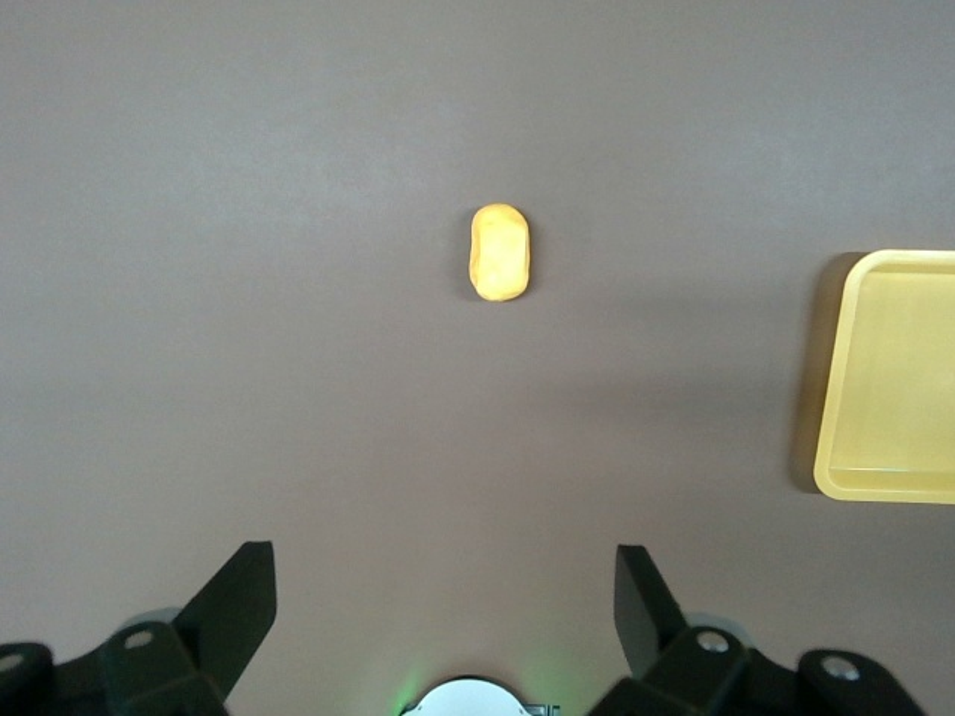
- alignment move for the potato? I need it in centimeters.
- 2.5 centimetres to the right / 13.4 centimetres up
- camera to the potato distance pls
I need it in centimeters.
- approximately 53.7 centimetres
